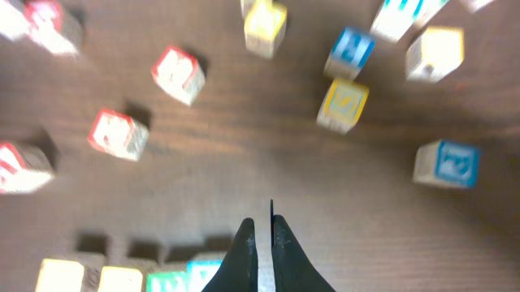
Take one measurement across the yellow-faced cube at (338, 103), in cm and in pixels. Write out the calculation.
Real span ≈ 3.0 cm
Edges: (325, 98), (360, 113)
Span in pixels = √((360 − 325)² + (113 − 98)²) = 38 px
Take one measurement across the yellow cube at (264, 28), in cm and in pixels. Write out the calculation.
Real span ≈ 3.7 cm
Edges: (245, 25), (284, 32)
Span in pixels = √((284 − 245)² + (32 − 25)²) = 40 px
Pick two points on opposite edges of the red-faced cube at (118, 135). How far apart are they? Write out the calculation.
Real span ≈ 3.4 cm
Edges: (112, 154), (125, 116)
Span in pixels = √((125 − 112)² + (154 − 116)²) = 40 px
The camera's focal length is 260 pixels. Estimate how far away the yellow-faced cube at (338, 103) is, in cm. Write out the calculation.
Distance = focal length × real span ÷ span in pixels = 260 × 3.0 ÷ 38 = 20.5 cm
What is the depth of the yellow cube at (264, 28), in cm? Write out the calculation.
Distance = focal length × real span ÷ span in pixels = 260 × 3.7 ÷ 40 = 24.1 cm
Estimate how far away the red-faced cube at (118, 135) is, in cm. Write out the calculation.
Distance = focal length × real span ÷ span in pixels = 260 × 3.4 ÷ 40 = 22.1 cm
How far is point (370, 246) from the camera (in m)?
0.221
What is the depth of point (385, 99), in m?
0.245
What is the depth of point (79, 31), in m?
0.266
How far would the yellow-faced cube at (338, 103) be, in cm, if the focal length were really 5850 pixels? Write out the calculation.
Distance = focal length × real span ÷ span in pixels = 5850 × 3.0 ÷ 38 = 461.8 cm
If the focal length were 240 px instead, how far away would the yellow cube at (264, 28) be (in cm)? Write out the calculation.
Distance = focal length × real span ÷ span in pixels = 240 × 3.7 ÷ 40 = 22.2 cm
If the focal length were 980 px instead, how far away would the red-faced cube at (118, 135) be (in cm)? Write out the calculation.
Distance = focal length × real span ÷ span in pixels = 980 × 3.4 ÷ 40 = 83.3 cm
